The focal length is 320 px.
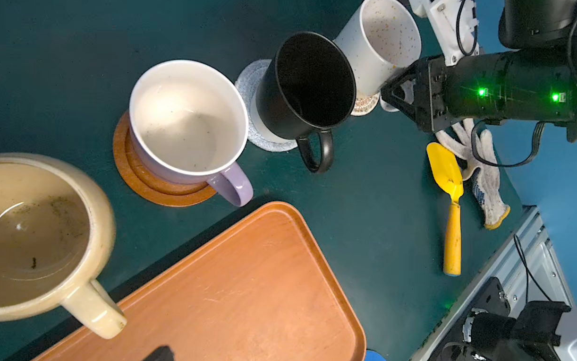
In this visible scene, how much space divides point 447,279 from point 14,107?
0.543 m

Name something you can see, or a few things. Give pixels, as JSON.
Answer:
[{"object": "black mug", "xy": [307, 83]}, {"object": "lavender mug", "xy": [189, 123]}]

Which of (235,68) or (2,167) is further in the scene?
(235,68)

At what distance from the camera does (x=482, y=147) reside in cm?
51.4

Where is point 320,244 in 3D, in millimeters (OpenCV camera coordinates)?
(42, 73, 394)

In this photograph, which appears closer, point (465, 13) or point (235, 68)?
point (465, 13)

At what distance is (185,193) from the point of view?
33.3 cm

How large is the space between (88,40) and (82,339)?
24.5cm

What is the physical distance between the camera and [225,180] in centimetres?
29.2

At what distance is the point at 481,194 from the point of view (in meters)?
0.498

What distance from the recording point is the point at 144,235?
323mm

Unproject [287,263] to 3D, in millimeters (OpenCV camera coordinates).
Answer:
(2, 88, 372)

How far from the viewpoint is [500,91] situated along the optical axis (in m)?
0.246

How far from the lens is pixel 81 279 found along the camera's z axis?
0.730ft

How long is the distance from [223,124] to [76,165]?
0.423ft

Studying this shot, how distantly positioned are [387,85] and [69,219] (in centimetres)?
33.4

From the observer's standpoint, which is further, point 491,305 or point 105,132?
point 491,305

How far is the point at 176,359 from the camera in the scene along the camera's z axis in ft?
1.059
